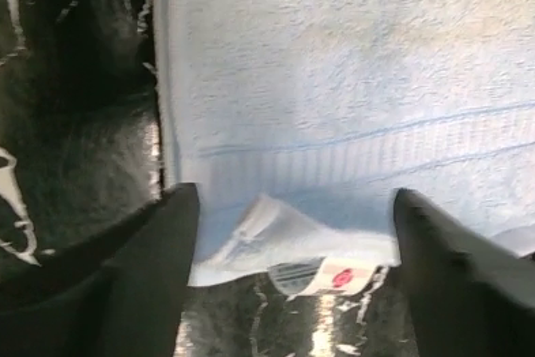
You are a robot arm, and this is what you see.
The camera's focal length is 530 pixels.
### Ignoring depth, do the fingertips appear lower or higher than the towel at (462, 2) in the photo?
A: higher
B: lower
B: lower

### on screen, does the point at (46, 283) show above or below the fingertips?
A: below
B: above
A: below

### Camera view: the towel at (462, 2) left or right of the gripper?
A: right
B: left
A: right

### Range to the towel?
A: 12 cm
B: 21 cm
B: 21 cm

